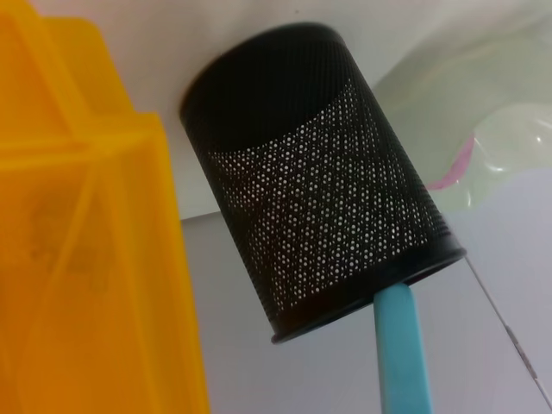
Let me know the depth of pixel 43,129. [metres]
0.094 m

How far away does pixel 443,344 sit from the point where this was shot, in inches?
16.3 in

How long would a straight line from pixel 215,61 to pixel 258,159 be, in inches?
1.6 in

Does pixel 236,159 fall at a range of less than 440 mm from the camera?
yep

